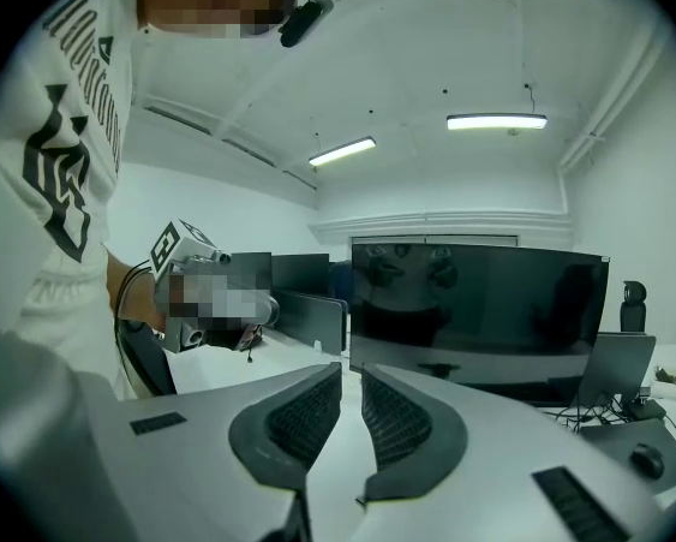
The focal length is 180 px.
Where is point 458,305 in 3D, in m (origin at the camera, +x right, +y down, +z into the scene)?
(0.257, 0.075, 0.338)

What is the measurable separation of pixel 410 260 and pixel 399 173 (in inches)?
146.84

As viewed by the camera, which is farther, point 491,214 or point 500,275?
point 491,214

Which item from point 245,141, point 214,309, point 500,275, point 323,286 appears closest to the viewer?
point 214,309

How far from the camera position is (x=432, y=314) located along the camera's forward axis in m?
0.369

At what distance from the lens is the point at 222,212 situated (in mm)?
2815

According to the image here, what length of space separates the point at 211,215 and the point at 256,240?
3.055 ft

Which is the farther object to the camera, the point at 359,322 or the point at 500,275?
the point at 359,322

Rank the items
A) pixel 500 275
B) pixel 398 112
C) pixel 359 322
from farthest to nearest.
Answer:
1. pixel 398 112
2. pixel 359 322
3. pixel 500 275

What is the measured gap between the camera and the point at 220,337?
8.75 inches

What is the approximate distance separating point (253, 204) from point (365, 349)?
11.990 feet

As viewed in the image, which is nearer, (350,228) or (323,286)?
(323,286)

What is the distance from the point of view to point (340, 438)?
348mm

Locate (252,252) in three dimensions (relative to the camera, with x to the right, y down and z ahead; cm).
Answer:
(-43.2, -9.2, 87.9)

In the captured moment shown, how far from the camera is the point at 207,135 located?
2470 mm

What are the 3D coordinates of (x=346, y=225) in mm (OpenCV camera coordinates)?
(185, -1034, 4029)

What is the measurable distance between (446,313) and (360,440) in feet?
1.207

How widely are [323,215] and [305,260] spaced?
3.795 m

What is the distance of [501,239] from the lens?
263.0cm

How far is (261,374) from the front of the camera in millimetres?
611

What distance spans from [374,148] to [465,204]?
6.678ft

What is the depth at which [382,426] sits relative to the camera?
0.258ft

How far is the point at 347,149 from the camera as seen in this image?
8.025 feet
